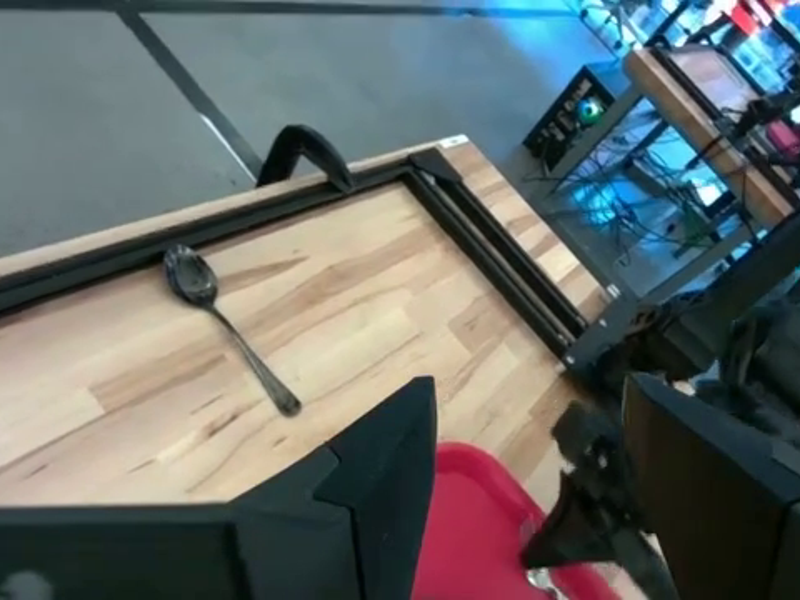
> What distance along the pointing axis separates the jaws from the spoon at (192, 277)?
33 centimeters
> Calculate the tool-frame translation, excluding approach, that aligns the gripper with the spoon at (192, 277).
left 25 centimeters and down 7 centimeters
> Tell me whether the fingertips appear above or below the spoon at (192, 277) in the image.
below
